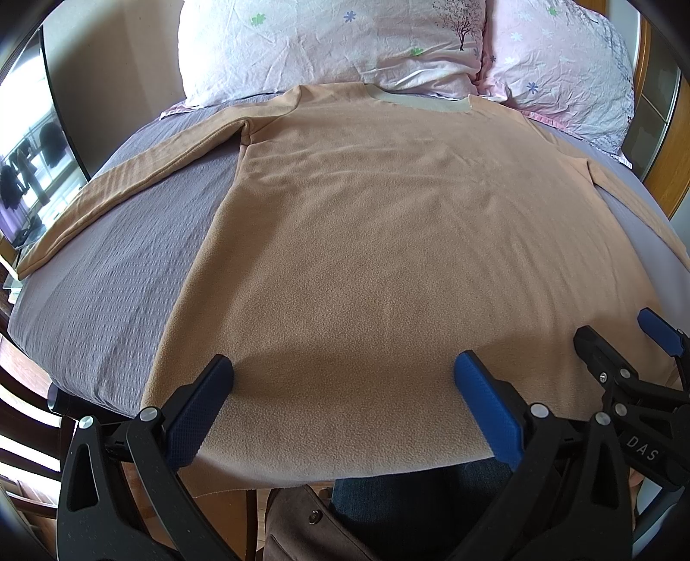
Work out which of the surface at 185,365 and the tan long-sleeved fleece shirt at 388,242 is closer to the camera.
Going with the surface at 185,365.
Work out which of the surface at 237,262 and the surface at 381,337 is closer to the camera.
Going with the surface at 381,337.
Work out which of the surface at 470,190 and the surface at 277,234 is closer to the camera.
Going with the surface at 277,234.
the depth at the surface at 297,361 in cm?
The depth is 11.1 centimeters.
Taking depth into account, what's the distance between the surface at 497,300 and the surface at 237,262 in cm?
About 14.4 centimeters apart.
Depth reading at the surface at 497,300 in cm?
12.7 centimeters or so.
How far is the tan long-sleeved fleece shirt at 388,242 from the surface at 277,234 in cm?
Just about 6.5 centimeters.
